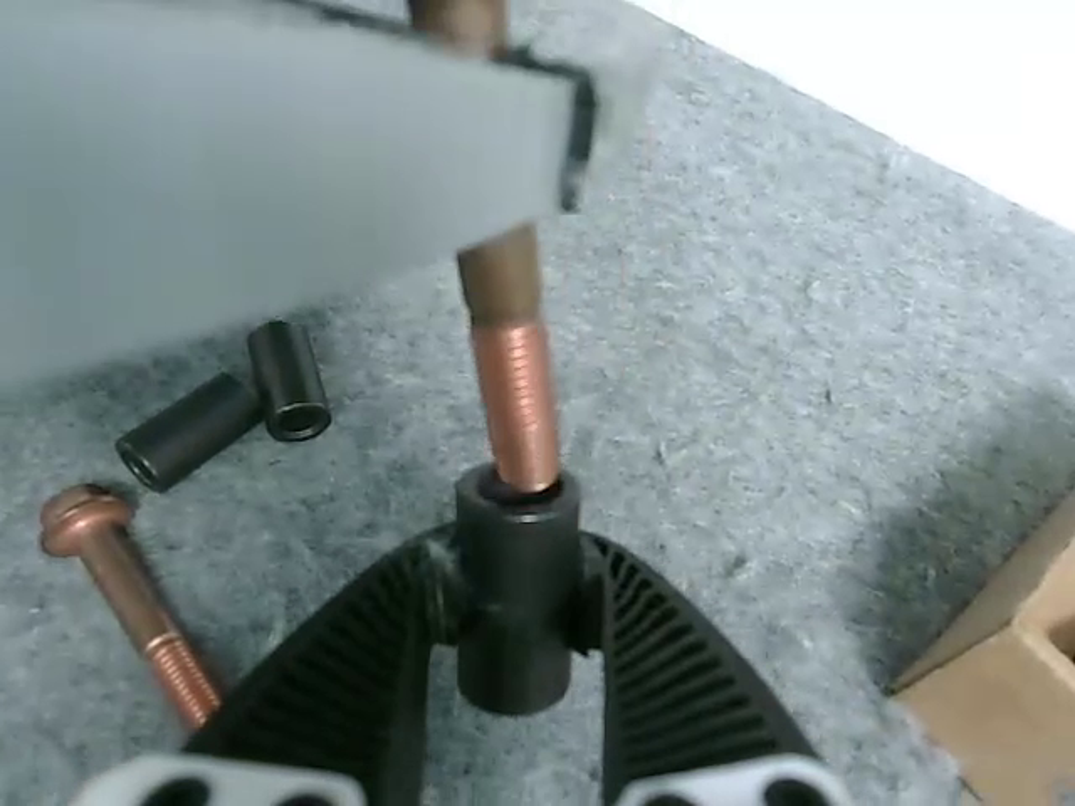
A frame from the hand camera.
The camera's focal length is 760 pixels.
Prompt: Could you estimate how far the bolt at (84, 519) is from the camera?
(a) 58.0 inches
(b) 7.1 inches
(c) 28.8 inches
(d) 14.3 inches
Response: (b)

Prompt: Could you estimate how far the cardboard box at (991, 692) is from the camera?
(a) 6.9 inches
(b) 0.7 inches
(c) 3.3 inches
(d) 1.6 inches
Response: (a)

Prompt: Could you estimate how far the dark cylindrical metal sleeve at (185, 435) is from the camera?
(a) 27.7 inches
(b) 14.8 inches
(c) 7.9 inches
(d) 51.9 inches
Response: (c)

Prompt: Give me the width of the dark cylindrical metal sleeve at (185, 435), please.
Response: 0.7 inches

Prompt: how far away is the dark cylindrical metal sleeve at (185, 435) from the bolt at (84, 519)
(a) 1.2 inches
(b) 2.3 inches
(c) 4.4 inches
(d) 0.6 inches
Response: (a)

